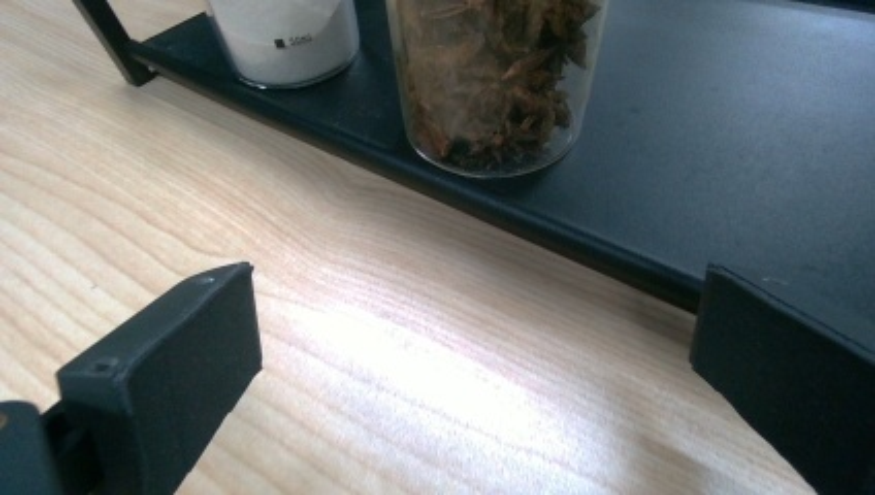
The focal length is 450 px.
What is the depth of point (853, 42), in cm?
18.4
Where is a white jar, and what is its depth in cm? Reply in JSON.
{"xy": [289, 38], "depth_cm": 17.3}
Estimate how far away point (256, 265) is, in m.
0.14
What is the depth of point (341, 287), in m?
0.14
